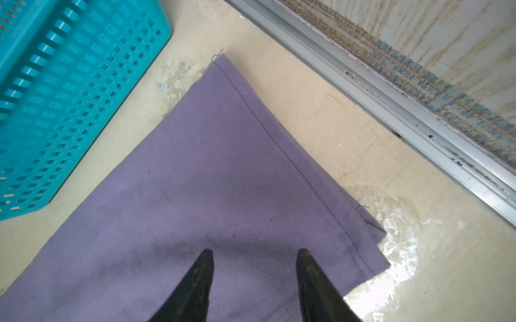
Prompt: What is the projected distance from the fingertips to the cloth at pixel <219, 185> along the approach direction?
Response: Approx. 3.3 inches.

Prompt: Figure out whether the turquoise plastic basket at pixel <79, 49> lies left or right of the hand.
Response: I'd say left.

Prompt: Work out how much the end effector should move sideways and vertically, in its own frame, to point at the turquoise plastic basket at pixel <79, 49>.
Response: It's 6.1 inches left and 3.8 inches up in the gripper's frame.

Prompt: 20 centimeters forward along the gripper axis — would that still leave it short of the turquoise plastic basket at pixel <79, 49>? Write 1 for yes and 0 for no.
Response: 0

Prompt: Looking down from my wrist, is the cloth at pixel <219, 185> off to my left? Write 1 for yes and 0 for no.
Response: 1

